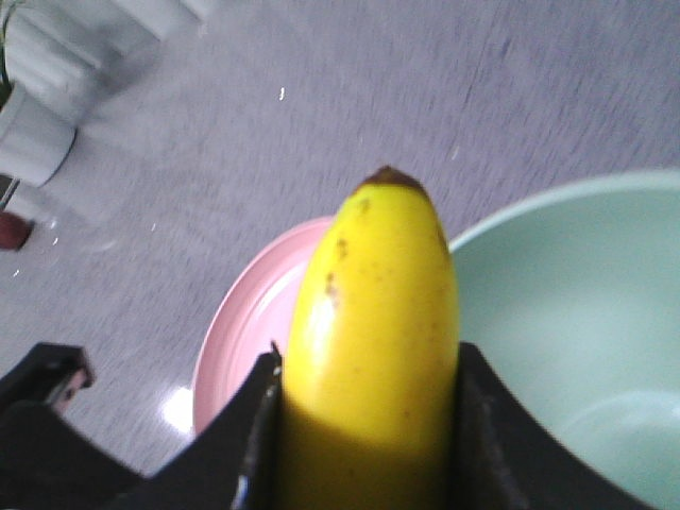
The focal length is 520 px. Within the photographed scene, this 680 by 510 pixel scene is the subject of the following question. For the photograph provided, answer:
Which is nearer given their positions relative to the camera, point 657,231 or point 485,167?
point 657,231

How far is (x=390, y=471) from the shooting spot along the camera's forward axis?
70mm

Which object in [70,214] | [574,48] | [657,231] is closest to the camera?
[657,231]

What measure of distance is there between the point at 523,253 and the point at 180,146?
0.599 meters

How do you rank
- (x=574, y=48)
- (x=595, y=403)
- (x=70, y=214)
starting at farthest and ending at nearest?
(x=70, y=214) > (x=574, y=48) > (x=595, y=403)

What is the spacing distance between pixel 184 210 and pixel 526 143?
0.415 meters

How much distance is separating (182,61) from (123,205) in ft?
0.928

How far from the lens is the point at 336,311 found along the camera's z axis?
0.090 metres

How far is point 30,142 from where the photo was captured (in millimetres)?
993

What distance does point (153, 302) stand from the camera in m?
0.560

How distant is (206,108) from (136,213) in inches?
6.69

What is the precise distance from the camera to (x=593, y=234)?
0.653 feet

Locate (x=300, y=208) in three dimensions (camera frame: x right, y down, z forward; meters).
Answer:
(-0.040, -0.032, 0.469)

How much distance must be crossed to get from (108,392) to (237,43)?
49.8 centimetres

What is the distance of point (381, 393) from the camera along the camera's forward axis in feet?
0.291

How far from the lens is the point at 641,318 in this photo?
212 millimetres

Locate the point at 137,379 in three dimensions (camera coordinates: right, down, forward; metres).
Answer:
(-0.201, 0.132, 0.509)

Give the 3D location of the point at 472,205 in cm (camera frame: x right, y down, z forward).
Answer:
(8.5, -2.6, 34.6)

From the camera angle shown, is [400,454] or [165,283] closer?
[400,454]

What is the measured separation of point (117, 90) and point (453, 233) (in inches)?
36.55

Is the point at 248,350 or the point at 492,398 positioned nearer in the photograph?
the point at 492,398

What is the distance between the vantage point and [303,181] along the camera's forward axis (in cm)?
48.6

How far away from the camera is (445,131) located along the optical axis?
395 mm
